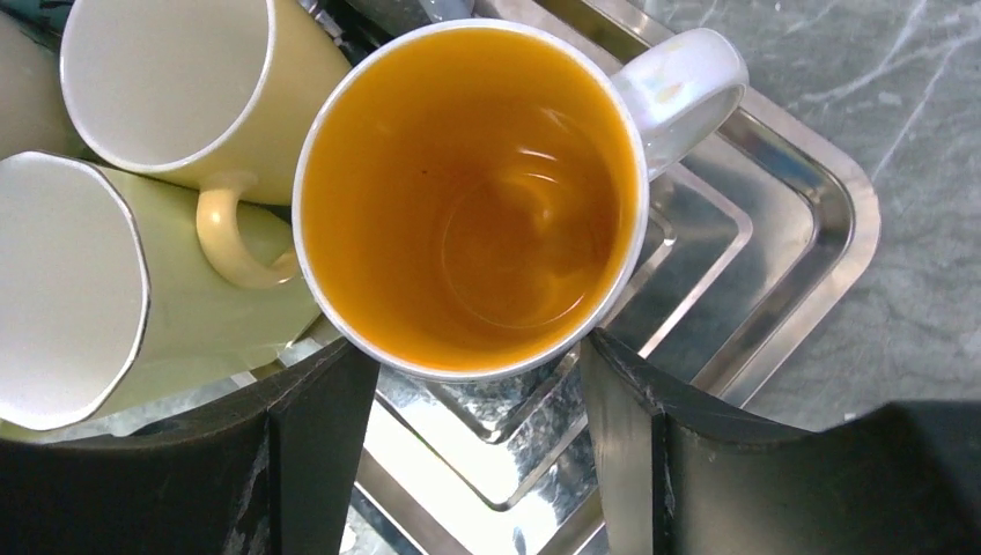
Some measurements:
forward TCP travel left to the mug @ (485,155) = 6.3cm
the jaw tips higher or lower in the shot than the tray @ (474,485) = higher
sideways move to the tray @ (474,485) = left 0.6cm
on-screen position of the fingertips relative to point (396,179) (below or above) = below
